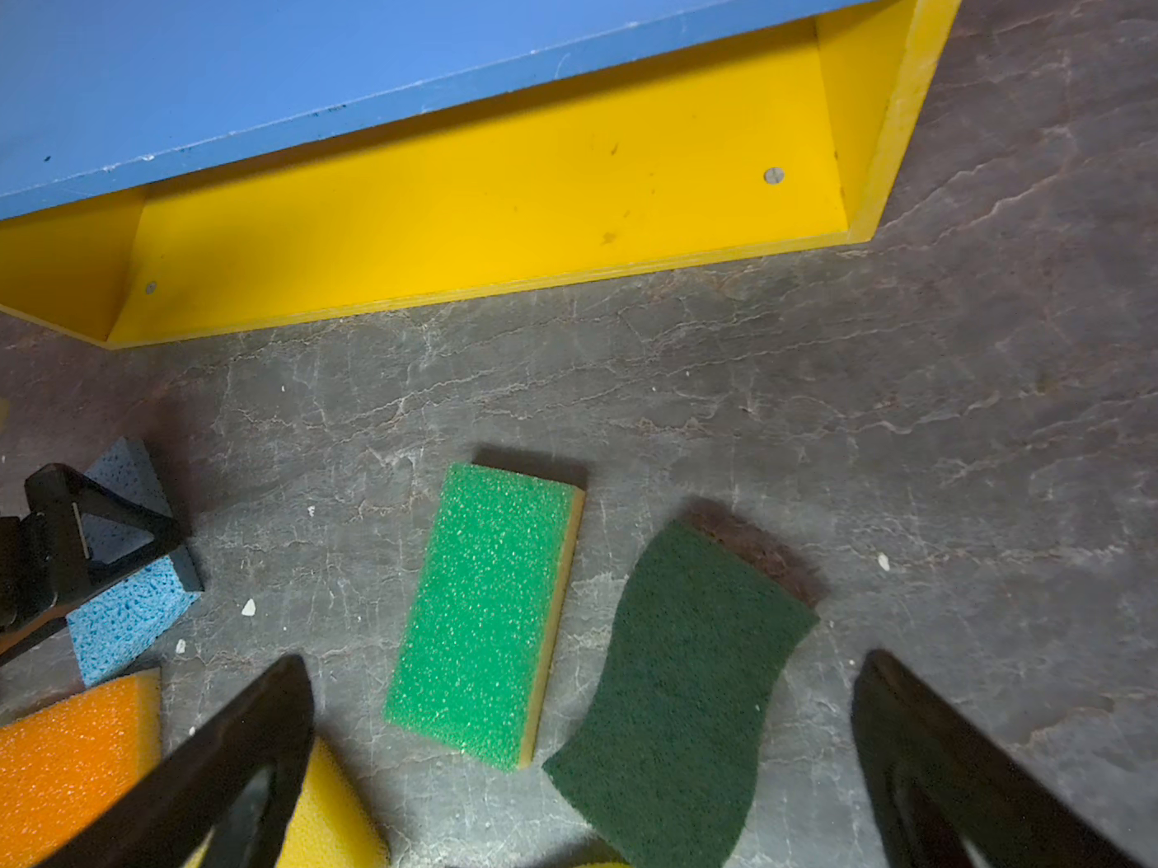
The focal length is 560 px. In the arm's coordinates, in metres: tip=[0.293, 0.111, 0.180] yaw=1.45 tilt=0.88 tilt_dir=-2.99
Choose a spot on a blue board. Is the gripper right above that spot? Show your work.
Blue board: at (163, 35)
Where the gripper would land: (678, 642)
Offset right in the picture ≈ -0.189 m
Offset up in the picture ≈ 0.233 m
Picture right, in the arm's axes = (cos(yaw), sin(yaw)) = (cos(1.45), sin(1.45)) = (0.121, 0.993)
Picture up, in the arm's axes = (-sin(yaw), cos(yaw)) = (-0.993, 0.121)
Move = offset right × picture right + offset up × picture up = -0.189 × (0.121, 0.993) + 0.233 × (-0.993, 0.121) = (-0.254, -0.159) m
New position = tip + move = (0.293, 0.111) + (-0.254, -0.159) = (0.039, -0.048) m
Distance to move = √((-0.254)² + (-0.159)²) = 0.300 m
Lined up (within 0.02 m)? 0.300 ≥ 0.02, so no
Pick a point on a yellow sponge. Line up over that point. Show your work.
Yellow sponge: at (333, 849)
Where the gripper would land: (678, 642)
Offset right in the picture ≈ -0.151 m
Offset up in the picture ≈ -0.077 m
Picture right, in the arm's axes = (cos(yaw), sin(yaw)) = (cos(1.45), sin(1.45)) = (0.121, 0.993)
Picture up, in the arm's axes = (-sin(yaw), cos(yaw)) = (-0.993, 0.121)
Move = offset right × picture right + offset up × picture up = -0.151 × (0.121, 0.993) + (-0.077) × (-0.993, 0.121) = (0.058, -0.159) m
New position = tip + move = (0.293, 0.111) + (0.058, -0.159) = (0.351, -0.048) m
Distance to move = √(0.058² + (-0.159)²) = 0.169 m
Lined up before moving (within 0.02 m)? 0.169 ≥ 0.02, so no
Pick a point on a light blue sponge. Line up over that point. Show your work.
Light blue sponge: at (130, 616)
Where the gripper would land: (678, 642)
Offset right in the picture ≈ -0.310 m
Offset up in the picture ≈ 0.010 m
Picture right, in the arm's axes = (cos(yaw), sin(yaw)) = (cos(1.45), sin(1.45)) = (0.121, 0.993)
Picture up, in the arm's axes = (-sin(yaw), cos(yaw)) = (-0.993, 0.121)
Move = offset right × picture right + offset up × picture up = -0.310 × (0.121, 0.993) + 0.010 × (-0.993, 0.121) = (-0.047, -0.307) m
New position = tip + move = (0.293, 0.111) + (-0.047, -0.307) = (0.246, -0.196) m
Distance to move = √((-0.047)² + (-0.307)²) = 0.311 m
Lined up before moving (within 0.02 m)? 0.311 ≥ 0.02, so no
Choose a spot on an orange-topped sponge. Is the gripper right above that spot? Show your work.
Orange-topped sponge: at (48, 773)
Where the gripper would land: (678, 642)
Offset right in the picture ≈ -0.338 m
Offset up in the picture ≈ -0.063 m
Picture right, in the arm's axes = (cos(yaw), sin(yaw)) = (cos(1.45), sin(1.45)) = (0.121, 0.993)
Picture up, in the arm's axes = (-sin(yaw), cos(yaw)) = (-0.993, 0.121)
Move = offset right × picture right + offset up × picture up = -0.338 × (0.121, 0.993) + (-0.063) × (-0.993, 0.121) = (0.022, -0.343) m
New position = tip + move = (0.293, 0.111) + (0.022, -0.343) = (0.315, -0.232) m
Distance to move = √(0.022² + (-0.343)²) = 0.344 m
Lined up (within 0.02 m)? 0.344 ≥ 0.02, so no
